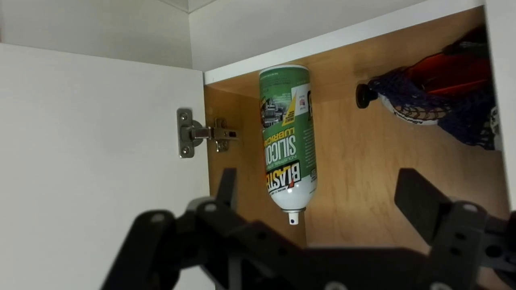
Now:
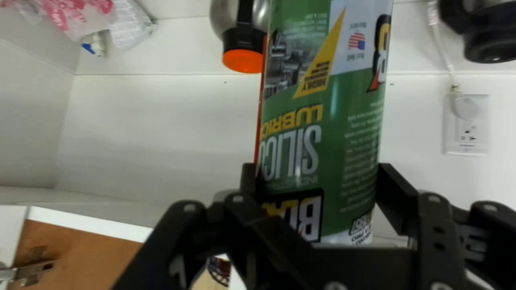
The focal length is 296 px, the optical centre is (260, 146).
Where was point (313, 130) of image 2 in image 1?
moved
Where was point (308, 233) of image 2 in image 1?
moved
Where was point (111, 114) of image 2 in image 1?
[237, 25]
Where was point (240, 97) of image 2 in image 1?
out of view
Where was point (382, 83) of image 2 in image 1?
moved
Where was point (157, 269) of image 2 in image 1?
on the gripper
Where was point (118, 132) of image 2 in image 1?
[248, 40]
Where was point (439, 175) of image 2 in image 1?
out of view
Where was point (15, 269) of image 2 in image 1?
[212, 130]
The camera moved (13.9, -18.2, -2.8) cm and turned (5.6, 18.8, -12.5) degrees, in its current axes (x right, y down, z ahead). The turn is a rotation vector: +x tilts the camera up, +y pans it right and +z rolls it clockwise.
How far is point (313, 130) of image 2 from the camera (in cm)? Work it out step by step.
Match in image 1: it moved, so can't triangulate
Depth ≈ 12.8 cm
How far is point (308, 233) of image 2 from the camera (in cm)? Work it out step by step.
Match in image 1: it moved, so can't triangulate
Depth ≈ 13.0 cm
